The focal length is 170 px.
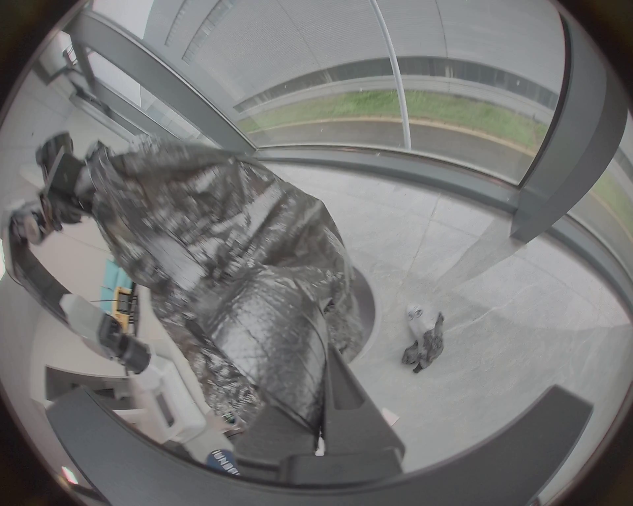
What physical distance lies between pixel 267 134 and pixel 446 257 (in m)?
1.051

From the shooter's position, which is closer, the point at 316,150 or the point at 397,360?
the point at 397,360

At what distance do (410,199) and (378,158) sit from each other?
207 mm

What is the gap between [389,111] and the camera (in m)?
0.412

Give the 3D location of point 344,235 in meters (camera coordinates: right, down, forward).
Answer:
(0.103, -0.070, 0.616)

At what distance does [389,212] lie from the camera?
56.1 centimetres

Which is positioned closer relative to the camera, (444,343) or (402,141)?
(444,343)

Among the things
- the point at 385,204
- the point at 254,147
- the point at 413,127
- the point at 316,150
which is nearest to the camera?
the point at 413,127

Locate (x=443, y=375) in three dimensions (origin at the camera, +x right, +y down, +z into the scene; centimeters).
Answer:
(34.9, 33.3, 34.1)

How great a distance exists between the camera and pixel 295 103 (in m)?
0.549

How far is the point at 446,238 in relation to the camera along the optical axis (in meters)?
0.449

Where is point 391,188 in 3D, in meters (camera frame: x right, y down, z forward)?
(0.280, -0.244, 0.581)

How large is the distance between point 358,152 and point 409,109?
0.958 ft

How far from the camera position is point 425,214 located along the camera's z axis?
49.9cm

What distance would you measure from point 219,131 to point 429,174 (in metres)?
1.160

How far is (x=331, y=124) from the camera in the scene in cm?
58.8

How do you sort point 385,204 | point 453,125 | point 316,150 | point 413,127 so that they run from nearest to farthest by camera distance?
point 453,125 → point 413,127 → point 385,204 → point 316,150

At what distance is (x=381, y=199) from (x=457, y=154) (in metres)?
0.307

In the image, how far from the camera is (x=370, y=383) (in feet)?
1.393

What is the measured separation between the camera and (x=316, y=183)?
0.759 metres

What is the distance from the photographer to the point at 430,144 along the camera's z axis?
435 millimetres

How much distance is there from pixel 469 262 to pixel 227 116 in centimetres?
137.1

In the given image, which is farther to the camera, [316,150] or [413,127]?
[316,150]
